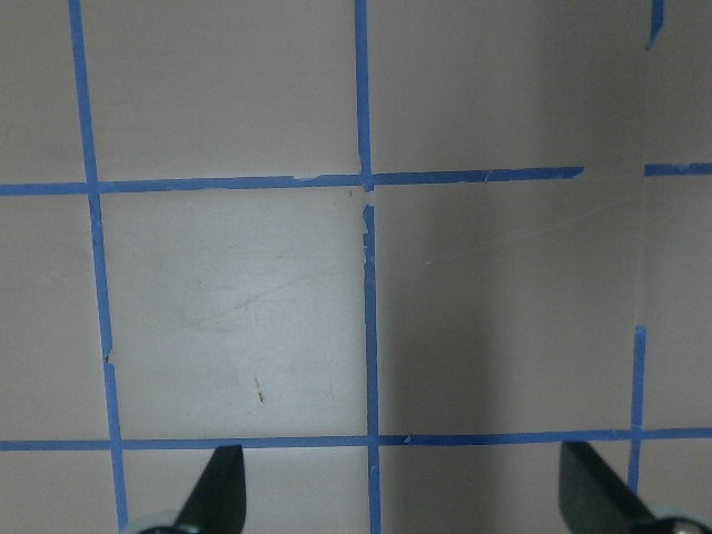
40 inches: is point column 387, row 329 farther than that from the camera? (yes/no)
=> No.
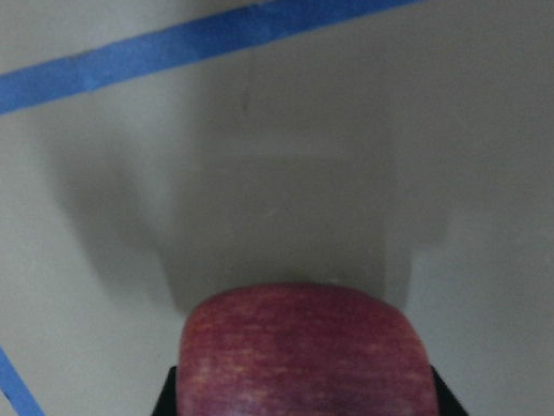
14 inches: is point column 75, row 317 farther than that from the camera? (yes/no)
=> No.
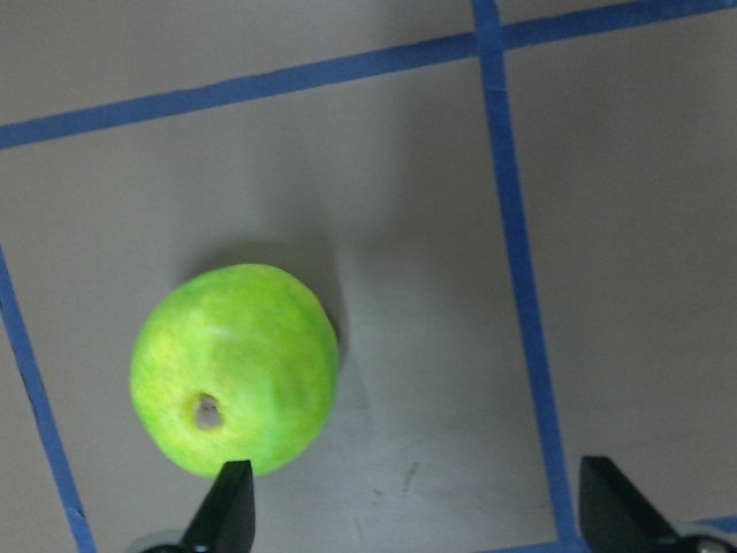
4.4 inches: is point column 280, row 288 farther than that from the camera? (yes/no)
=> Yes.
